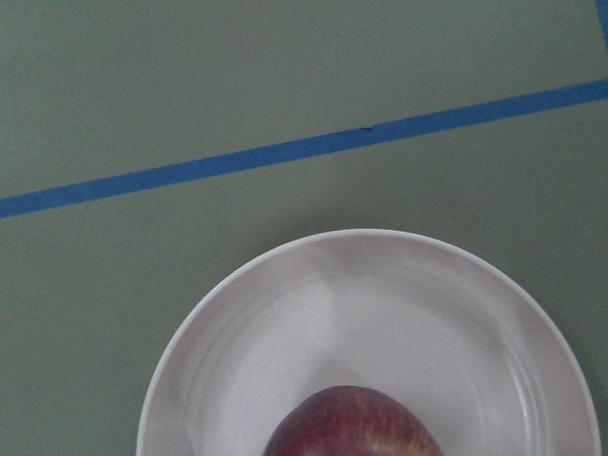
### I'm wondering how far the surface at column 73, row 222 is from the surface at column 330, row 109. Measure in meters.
Around 0.140 m.

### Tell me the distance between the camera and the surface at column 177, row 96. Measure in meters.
Around 0.235 m.

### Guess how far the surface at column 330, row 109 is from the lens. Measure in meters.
Around 0.234 m.

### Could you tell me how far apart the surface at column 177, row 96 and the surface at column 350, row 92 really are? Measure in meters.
Around 0.088 m.

